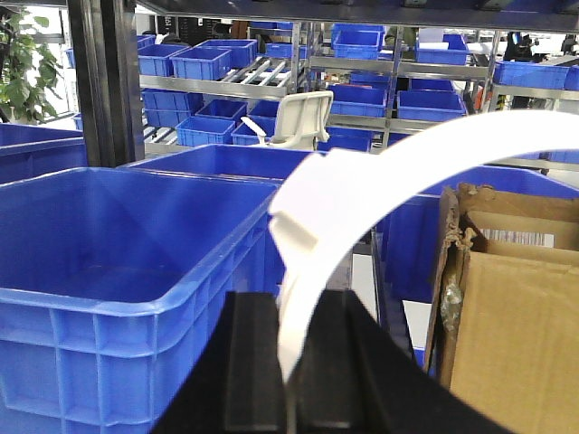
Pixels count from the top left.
**At which pixel can you see an open blue bin, and how far away, in cm? It may not be in the frame, in which case answer 'n/a'.**
(118, 362), 26.3 centimeters

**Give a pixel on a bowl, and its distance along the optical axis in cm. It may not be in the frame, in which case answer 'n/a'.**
n/a

**distance camera the surface at (543, 138)
I need it in cm.**
Approximately 9.4 centimeters

